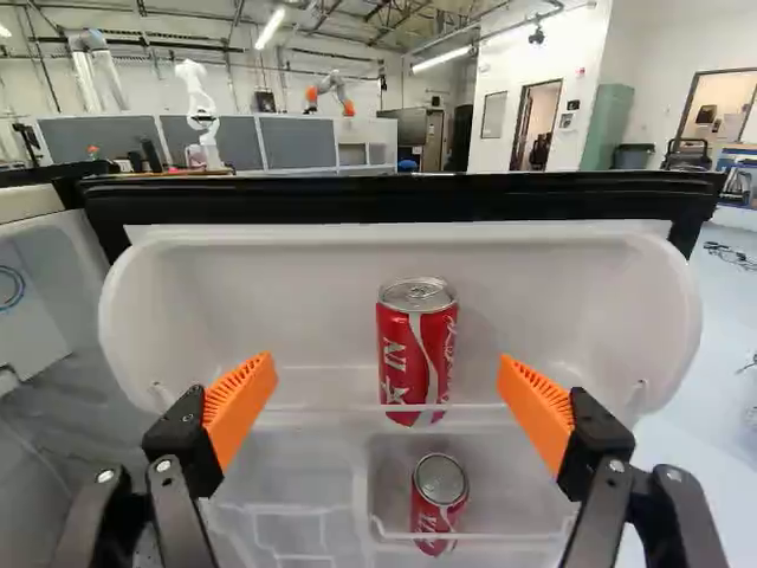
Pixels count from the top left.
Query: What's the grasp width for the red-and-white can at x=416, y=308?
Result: Looks like 0.05 meters.
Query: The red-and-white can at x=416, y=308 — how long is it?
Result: It's about 0.09 meters long.
